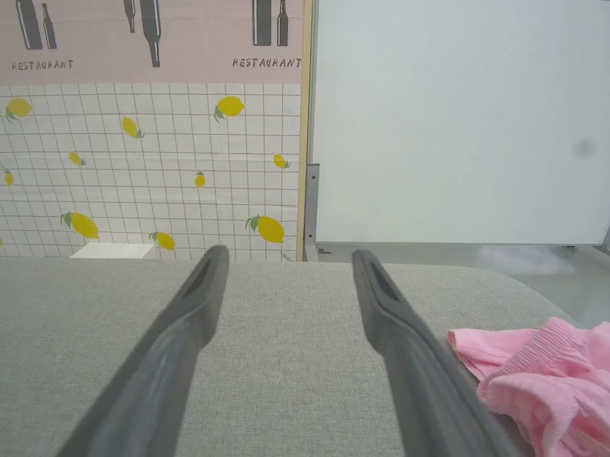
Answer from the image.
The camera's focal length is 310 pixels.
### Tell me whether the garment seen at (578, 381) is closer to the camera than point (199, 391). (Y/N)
Y

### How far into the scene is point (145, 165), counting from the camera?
Looks like 86 cm.

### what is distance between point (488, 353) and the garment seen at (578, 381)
Close to 9 cm.

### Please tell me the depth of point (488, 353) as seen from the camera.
Approximately 28 cm.

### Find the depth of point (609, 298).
Close to 103 cm.

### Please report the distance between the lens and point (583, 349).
Depth: 21 cm.

